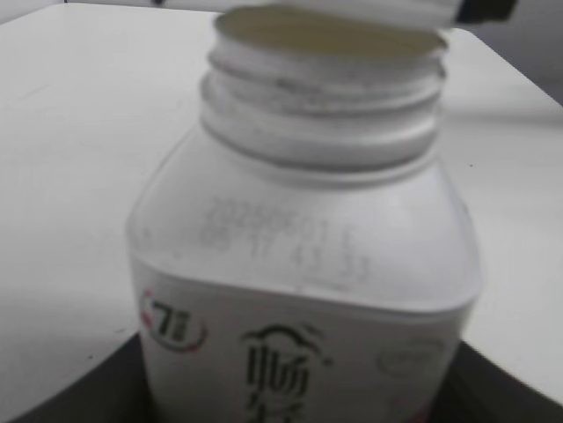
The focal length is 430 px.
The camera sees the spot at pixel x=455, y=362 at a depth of 83 millimeters.
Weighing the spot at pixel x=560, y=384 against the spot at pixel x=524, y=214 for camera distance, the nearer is the spot at pixel x=560, y=384.
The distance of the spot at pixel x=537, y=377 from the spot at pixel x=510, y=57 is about 584 millimeters.
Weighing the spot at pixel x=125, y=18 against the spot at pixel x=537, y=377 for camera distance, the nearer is the spot at pixel x=537, y=377.
